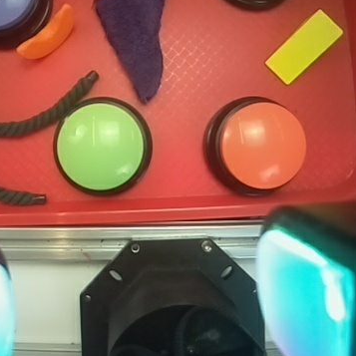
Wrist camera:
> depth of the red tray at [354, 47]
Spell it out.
Twelve inches.
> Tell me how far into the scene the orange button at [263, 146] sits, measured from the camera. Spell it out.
Ten inches.
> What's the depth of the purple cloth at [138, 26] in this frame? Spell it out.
Twelve inches.
